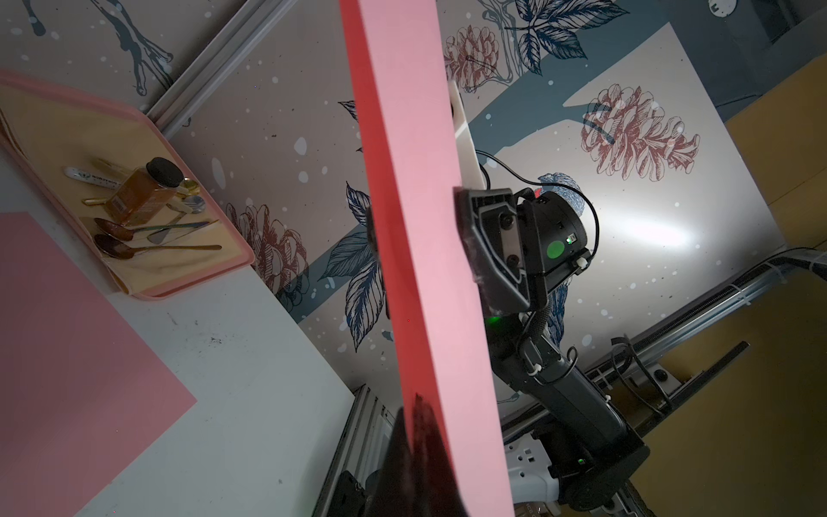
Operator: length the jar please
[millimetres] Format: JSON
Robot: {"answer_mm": 116}
